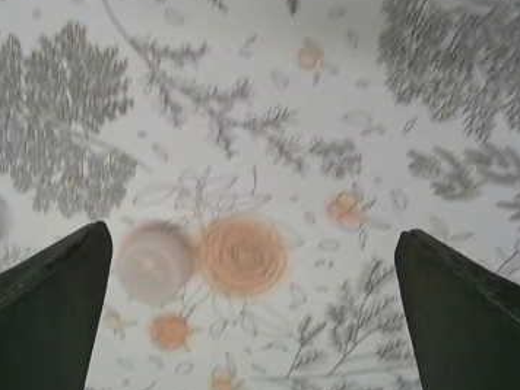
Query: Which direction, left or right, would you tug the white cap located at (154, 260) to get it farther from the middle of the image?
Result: left
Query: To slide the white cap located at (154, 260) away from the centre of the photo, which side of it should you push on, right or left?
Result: right
